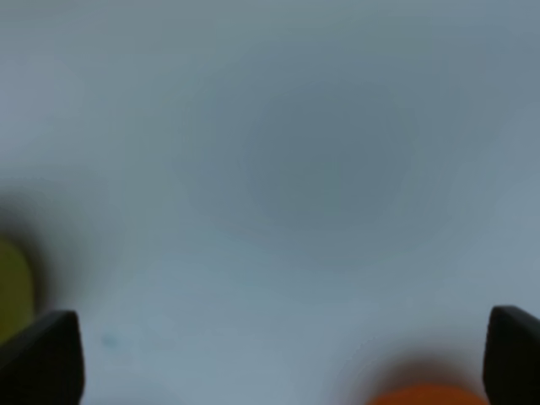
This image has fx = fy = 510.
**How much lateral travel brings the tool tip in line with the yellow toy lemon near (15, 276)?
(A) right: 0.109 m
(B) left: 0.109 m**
(B)

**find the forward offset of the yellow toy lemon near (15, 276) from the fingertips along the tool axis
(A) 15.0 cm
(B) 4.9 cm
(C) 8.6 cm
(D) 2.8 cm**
(C)

